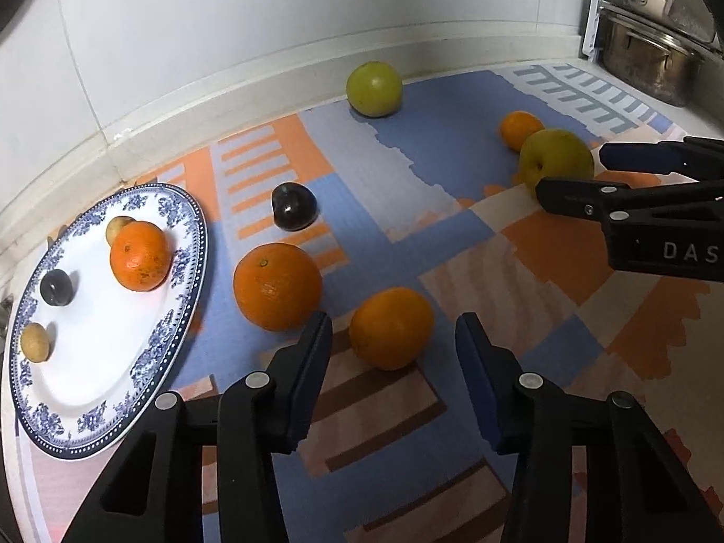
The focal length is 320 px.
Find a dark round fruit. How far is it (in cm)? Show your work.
Pixel: (293, 202)
Edge pixels: (291, 182), (298, 230)
Apparent size = √((298 - 291)² + (230 - 182)²) = 49 px
Physical size ≈ 2.8 cm
Depth = focal length × physical size / apparent size = 320 × 2.8 / 49 = 18.3 cm
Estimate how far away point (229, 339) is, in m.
0.14
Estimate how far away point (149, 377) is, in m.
0.11
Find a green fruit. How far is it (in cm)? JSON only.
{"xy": [375, 86], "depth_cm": 24.3}
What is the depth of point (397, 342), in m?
0.11
